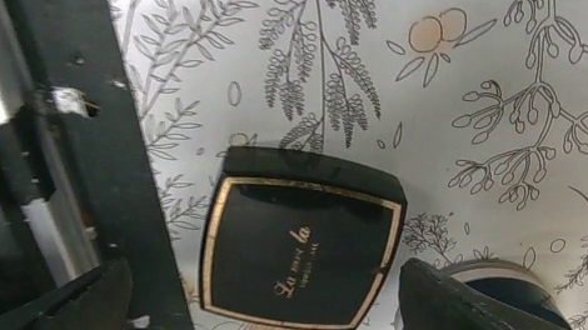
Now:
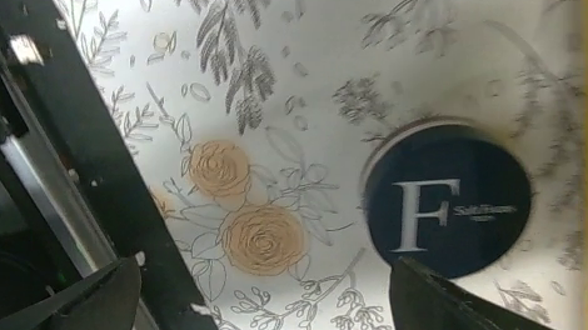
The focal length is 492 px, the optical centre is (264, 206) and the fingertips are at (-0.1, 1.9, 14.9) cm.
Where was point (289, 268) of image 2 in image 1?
out of view
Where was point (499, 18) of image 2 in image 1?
[585, 186]
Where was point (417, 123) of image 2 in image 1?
[473, 261]
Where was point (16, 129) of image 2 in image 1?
[46, 191]
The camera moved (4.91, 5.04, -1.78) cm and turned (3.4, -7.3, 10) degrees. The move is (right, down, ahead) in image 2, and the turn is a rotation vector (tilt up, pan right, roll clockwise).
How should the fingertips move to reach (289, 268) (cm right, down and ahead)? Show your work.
Same point in image 1: out of view, so can't triangulate
Estimated depth ~ 23.7 cm
Right of the camera = (x - centre x) * depth / focal length = (289 - 264) * 23.7 / 492 = 1.2 cm
Down from the camera = (y - centre y) * depth / focal length = (268 - 206) * 23.7 / 492 = 3.0 cm
Offset = (right, down, depth) - fingertips = (1.2, 3.0, 23.7) - (-0.1, 1.9, 14.9) = (1.3, 1.1, 8.8) cm
Between the fingers? no
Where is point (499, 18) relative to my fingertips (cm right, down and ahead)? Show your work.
Same point in image 1: (585, 186)
Lens distortion: small
Corrected for the turn = (585, 186) rotated by (-3.4, 7.3, -10) degrees = (674, 148)
Disparity in x = 674 - 499 = 175 px
Pixels from centre = 674 - 264 = 410 px
Depth = (focal length * move right - pixels from centre * move ahead) / disparity = (492 * 4.91 - 410 * (-1.78)) / 175 = (2415.72 - (-729.8)) / 175 = 3145.52 / 175 = 18.0 cm
Right of the camera ~ 8.7 cm
Down from the camera ~ -7.0 cm
Offset = (right, down, depth) - fingertips = (8.7, -7.0, 18.0) - (-0.1, 1.9, 14.9) = (8.8, -8.9, 3.1) cm
Between the fingers? no
